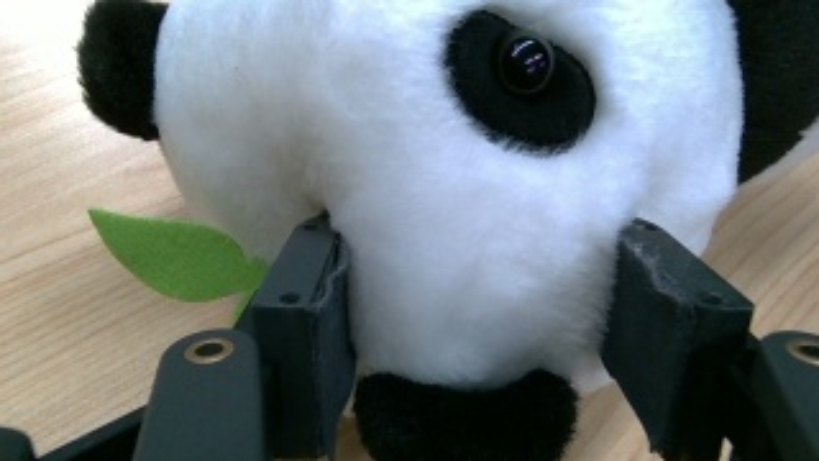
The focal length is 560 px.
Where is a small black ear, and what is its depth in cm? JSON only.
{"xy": [116, 47], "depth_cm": 12.5}
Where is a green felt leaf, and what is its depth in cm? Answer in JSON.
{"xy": [188, 262], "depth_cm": 14.1}
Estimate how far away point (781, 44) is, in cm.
10.3
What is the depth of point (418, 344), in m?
0.100
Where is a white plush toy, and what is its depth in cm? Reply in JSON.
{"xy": [487, 96], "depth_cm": 9.2}
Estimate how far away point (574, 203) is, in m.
0.097
